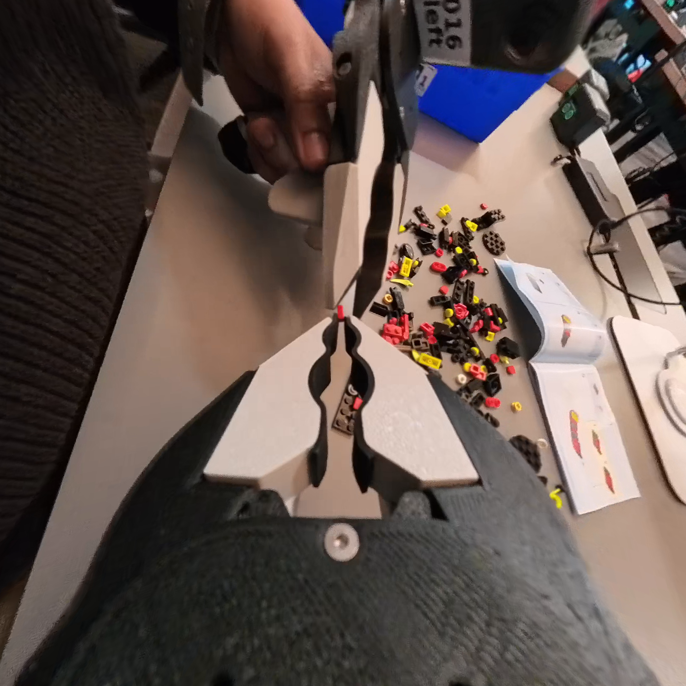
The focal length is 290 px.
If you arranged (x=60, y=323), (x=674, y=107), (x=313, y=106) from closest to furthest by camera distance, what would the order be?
(x=60, y=323), (x=313, y=106), (x=674, y=107)

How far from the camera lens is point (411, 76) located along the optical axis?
16.7 cm

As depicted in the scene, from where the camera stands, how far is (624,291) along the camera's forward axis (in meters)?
0.399

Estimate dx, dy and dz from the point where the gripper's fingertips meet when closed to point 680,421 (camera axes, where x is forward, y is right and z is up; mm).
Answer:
(194, 407, -109)

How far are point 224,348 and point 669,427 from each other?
1.643 ft

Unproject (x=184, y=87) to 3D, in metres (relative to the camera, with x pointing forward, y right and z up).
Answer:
(0.250, -0.138, 0.222)

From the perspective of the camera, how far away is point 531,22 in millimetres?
132

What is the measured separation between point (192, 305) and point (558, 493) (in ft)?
1.072

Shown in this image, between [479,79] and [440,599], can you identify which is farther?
[479,79]

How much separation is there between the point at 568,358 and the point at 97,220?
0.395 m

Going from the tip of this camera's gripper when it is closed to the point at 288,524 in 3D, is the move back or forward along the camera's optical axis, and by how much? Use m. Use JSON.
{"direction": "back", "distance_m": 0.101}

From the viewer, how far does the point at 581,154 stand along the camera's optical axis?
0.553 metres

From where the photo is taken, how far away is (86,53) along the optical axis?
12.8 centimetres

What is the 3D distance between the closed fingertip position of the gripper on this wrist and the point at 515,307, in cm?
24.9

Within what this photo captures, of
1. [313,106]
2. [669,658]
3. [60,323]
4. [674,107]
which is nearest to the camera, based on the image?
[60,323]

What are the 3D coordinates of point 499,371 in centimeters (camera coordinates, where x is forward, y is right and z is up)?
(27.1, 14.7, -2.7)

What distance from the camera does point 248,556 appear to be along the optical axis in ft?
0.157

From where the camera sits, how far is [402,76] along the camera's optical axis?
153 millimetres

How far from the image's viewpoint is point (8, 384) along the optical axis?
105 mm

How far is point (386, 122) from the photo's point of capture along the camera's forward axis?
0.161 m

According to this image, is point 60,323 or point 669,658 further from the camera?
point 669,658

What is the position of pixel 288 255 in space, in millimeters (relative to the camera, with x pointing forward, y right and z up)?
(224, -42, 68)

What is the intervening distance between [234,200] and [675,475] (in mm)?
521

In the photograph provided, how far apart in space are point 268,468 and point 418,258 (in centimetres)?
25.1

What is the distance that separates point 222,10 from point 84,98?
0.299 feet

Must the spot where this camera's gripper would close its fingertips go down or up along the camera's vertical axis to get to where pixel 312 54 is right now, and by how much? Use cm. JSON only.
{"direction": "up", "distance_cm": 13.5}
